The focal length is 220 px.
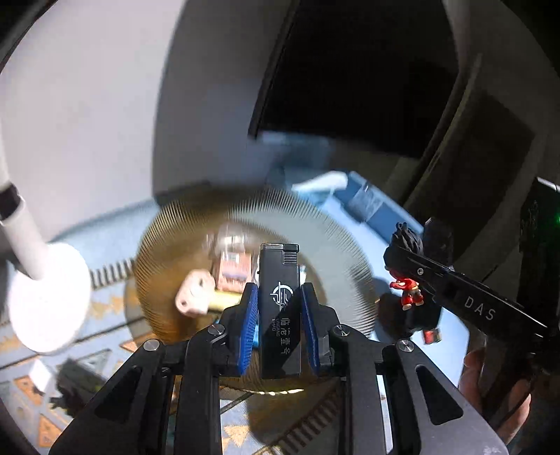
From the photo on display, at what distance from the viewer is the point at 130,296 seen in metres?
0.202

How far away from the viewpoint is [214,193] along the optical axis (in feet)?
0.898

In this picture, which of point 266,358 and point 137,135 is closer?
point 266,358

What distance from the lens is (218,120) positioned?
0.917 ft

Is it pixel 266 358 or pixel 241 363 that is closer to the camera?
pixel 241 363

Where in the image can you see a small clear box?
(233, 266)

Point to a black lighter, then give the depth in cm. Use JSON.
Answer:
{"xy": [280, 308], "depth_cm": 11.4}

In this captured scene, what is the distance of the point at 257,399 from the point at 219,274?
14.8cm

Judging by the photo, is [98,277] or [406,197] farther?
[406,197]

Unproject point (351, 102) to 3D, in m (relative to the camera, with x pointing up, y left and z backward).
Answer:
(0.200, -0.112, -0.268)

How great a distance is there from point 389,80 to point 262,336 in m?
0.433

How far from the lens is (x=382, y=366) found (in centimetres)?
6.3

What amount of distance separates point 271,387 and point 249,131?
10.01 inches

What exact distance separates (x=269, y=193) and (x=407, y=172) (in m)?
1.348

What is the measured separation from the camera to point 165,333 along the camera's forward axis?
147 mm

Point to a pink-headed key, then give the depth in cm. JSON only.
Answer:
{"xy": [196, 294], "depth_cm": 20.5}

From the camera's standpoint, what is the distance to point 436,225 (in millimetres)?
255

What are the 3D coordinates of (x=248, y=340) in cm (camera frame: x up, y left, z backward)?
(-4.5, 1.2, -8.2)

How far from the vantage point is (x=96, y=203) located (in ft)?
0.737

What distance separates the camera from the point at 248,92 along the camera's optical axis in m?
0.273

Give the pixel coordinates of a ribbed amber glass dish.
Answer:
(182,238)
